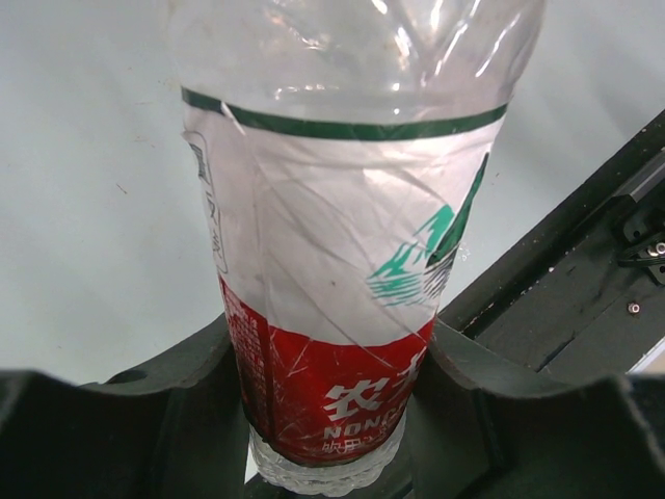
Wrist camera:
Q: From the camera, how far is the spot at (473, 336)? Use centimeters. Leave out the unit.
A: 34.3
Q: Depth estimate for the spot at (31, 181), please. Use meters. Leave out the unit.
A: 0.299
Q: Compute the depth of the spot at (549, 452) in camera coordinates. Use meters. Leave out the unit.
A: 0.051
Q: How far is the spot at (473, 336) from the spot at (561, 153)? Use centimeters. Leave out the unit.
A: 17.6
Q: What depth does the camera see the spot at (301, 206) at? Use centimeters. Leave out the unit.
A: 6.2
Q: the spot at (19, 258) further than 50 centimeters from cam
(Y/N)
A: N
